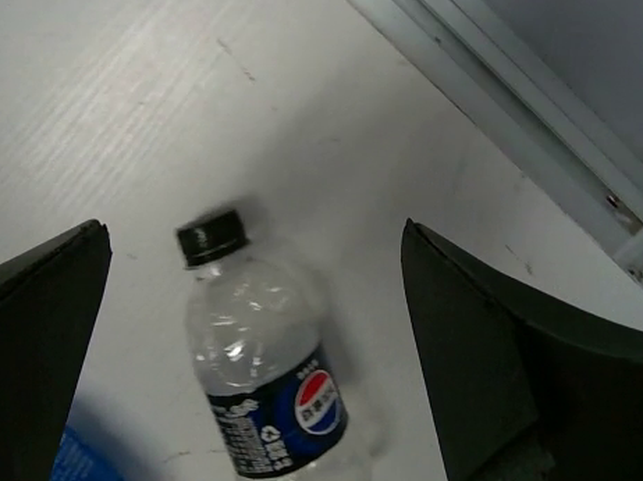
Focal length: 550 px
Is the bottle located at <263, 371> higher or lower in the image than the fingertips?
In the image, the bottle located at <263, 371> appears lower than the fingertips.
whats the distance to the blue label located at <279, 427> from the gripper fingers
Around 4.6 in, I'd say.
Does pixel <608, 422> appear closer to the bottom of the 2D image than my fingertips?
Yep.
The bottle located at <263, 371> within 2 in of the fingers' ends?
Nope.
